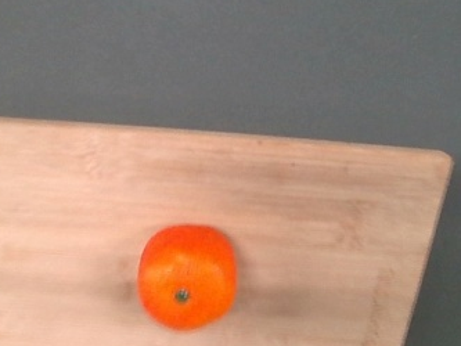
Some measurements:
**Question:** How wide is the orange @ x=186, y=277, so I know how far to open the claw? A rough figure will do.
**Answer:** About 0.06 m across.

